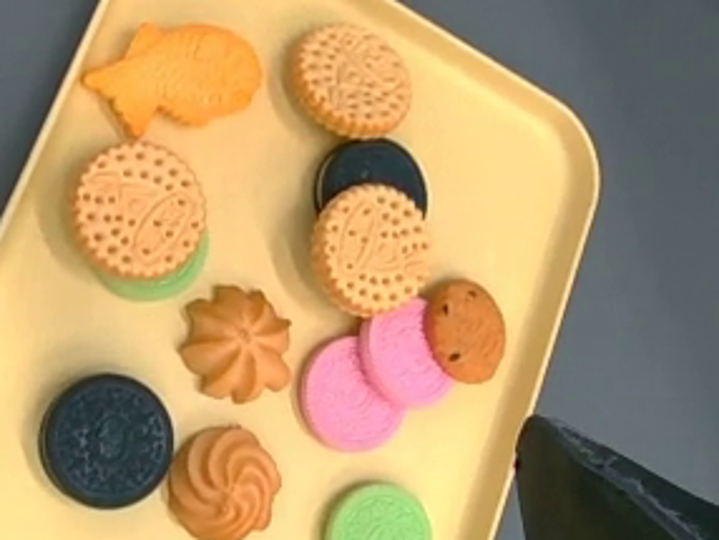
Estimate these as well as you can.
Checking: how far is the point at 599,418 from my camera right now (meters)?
~0.437 m.

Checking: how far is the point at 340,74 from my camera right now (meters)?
~0.377 m.

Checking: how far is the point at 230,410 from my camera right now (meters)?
~0.353 m.

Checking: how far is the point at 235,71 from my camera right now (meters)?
~0.355 m.

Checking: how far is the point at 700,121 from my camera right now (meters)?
~0.486 m.

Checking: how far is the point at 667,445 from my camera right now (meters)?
~0.453 m.

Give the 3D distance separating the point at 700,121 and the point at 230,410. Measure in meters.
~0.272 m.

